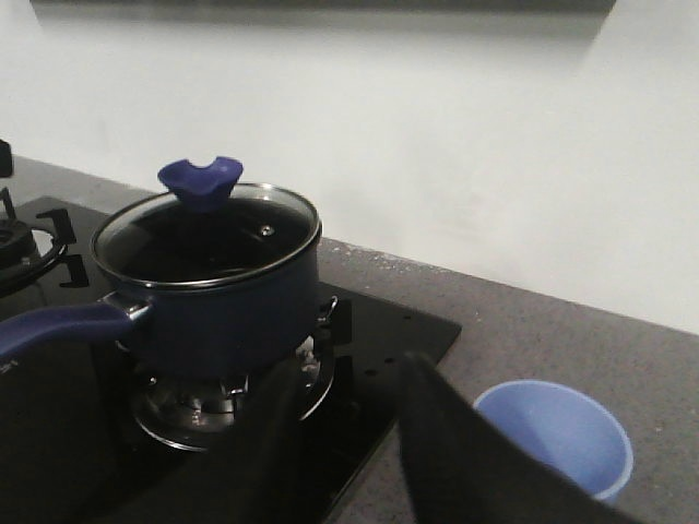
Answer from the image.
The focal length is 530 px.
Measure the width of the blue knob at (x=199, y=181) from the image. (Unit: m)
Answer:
Approximately 0.049m.
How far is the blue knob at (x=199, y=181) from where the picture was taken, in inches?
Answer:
Approximately 15.5in.
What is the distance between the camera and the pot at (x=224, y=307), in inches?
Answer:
I'd say 13.8in.
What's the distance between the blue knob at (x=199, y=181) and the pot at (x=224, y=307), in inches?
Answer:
It's about 4.0in.
